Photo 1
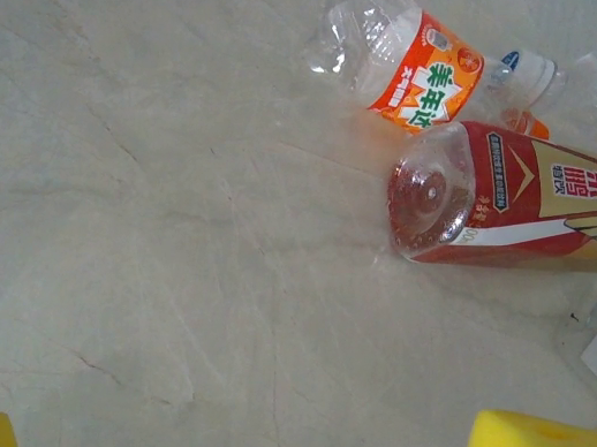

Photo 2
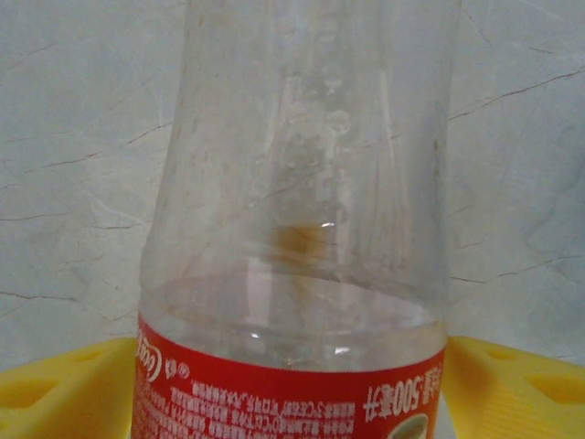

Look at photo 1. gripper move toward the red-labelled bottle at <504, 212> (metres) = right by 0.12, up by 0.01, forward by 0.12
